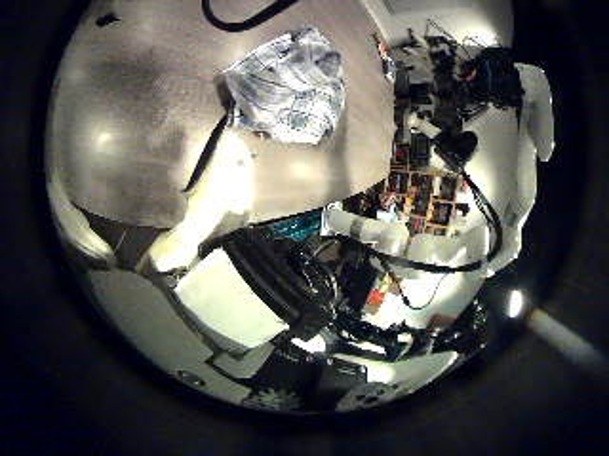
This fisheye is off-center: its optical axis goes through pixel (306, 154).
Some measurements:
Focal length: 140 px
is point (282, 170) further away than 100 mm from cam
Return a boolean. True
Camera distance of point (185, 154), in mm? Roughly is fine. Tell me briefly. About 174 mm.
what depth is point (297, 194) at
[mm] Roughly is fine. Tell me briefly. Looks like 340 mm.
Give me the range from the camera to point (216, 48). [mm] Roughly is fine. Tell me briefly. It's 183 mm away.
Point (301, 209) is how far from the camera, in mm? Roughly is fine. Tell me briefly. Roughly 352 mm.
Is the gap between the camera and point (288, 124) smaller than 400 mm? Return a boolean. True
